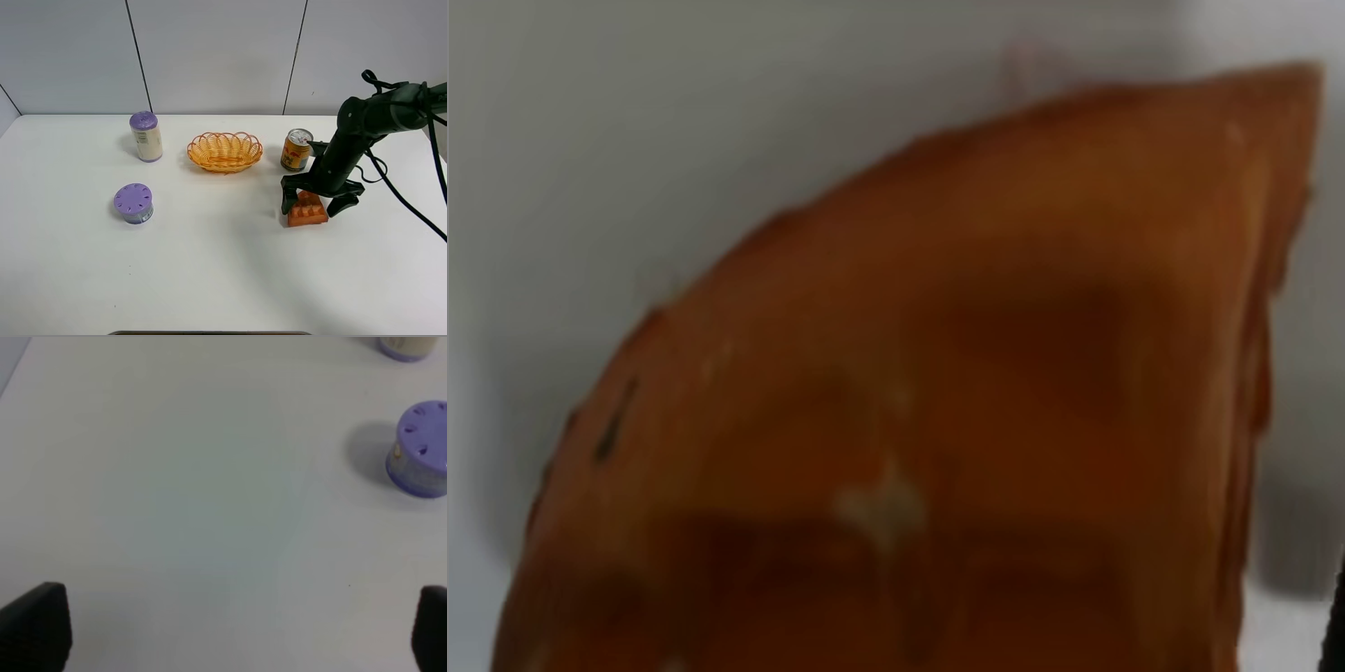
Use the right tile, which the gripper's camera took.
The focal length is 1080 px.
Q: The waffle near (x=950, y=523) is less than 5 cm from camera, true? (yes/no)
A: No.
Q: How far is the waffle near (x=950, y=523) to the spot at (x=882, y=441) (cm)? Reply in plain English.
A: Roughly 1.0 cm in a straight line.
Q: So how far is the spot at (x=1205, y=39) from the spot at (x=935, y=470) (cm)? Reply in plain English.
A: It's about 4.9 cm.
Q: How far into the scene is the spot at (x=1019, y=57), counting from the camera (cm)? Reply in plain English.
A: That's 10.9 cm.
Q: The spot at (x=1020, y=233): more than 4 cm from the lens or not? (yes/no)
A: Yes.
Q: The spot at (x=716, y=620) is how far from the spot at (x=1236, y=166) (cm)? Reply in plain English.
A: Estimated: 6.0 cm.
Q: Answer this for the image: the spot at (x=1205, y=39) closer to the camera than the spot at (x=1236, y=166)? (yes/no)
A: No.
